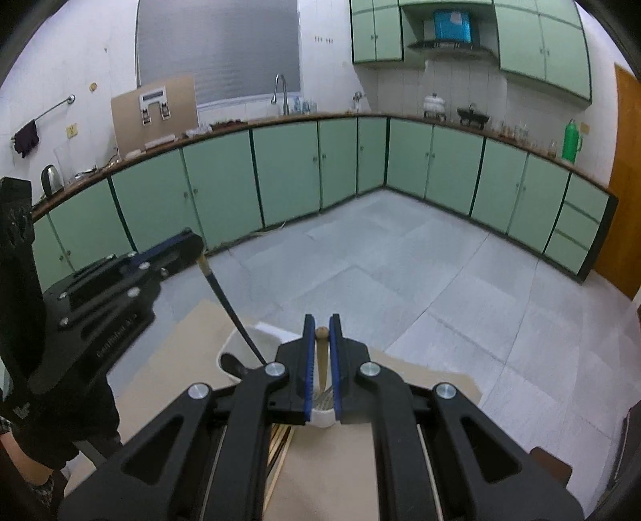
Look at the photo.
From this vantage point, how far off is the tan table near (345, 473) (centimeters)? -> 23.3
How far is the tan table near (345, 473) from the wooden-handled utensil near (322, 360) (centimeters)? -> 25.3
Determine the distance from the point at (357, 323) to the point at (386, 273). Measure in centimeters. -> 39.4
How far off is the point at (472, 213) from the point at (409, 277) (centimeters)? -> 102.4
